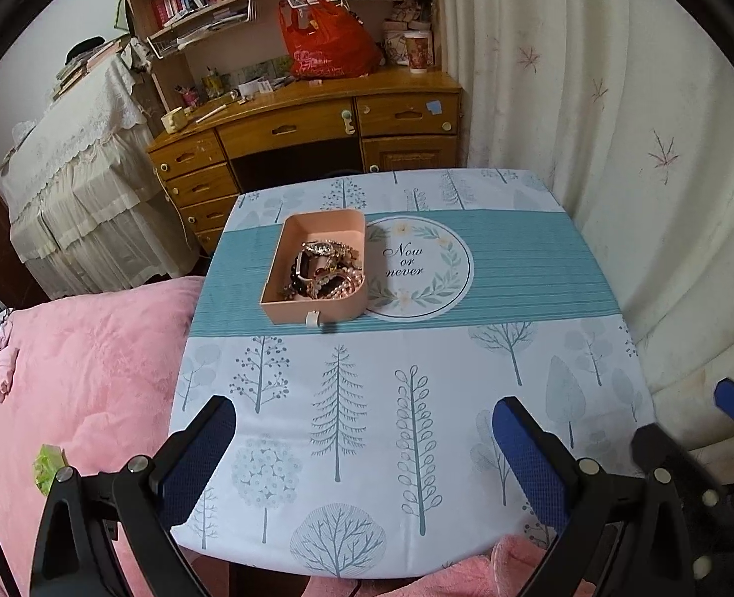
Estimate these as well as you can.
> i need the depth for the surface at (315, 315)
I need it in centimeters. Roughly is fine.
37 cm
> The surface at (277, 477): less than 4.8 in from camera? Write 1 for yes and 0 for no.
0
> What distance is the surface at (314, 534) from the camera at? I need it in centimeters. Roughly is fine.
25 cm
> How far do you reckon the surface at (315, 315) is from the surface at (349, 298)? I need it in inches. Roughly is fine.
2 in
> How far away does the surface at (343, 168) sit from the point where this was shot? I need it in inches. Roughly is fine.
48 in
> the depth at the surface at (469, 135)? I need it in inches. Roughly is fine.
35 in
